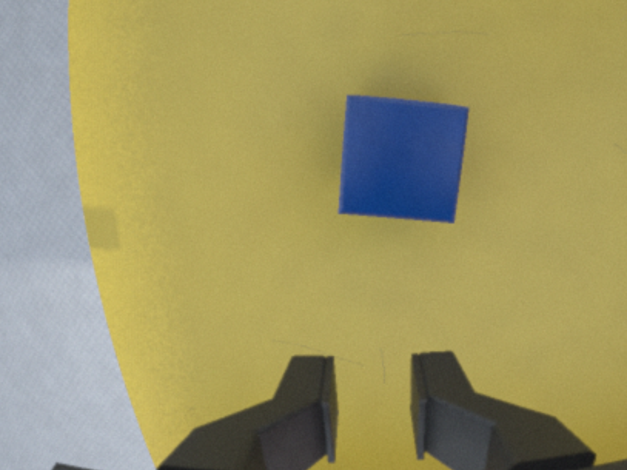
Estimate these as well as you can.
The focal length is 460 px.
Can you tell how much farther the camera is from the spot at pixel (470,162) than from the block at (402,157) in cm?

3.5 centimetres

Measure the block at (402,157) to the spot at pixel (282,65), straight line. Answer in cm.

7.0 centimetres

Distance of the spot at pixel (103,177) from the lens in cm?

20.3 centimetres

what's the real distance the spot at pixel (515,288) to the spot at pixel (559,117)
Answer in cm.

8.0 centimetres

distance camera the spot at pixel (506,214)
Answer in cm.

18.4 centimetres

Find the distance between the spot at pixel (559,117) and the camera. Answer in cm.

16.8 centimetres

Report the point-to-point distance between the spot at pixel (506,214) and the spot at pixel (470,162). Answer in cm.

2.8 centimetres

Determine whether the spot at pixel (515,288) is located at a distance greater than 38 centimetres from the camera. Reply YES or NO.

NO

